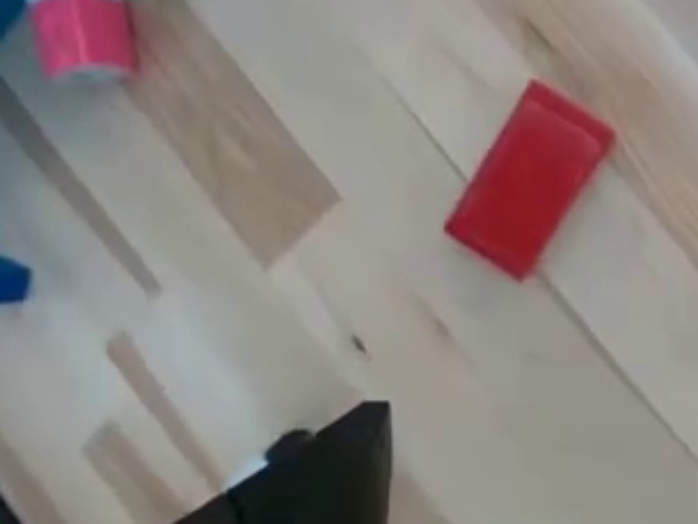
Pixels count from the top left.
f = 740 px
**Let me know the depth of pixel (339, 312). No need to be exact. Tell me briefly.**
The camera sees pixel (339, 312) at a depth of 31 cm.

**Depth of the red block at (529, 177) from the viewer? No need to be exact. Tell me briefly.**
In camera coordinates, the red block at (529, 177) has a depth of 26 cm.

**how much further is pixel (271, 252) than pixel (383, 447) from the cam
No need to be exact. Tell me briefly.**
Relative to the camera, pixel (271, 252) is deeper than pixel (383, 447) by 22 cm.

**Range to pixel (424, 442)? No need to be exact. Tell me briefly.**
Pixel (424, 442) is at a depth of 30 cm.

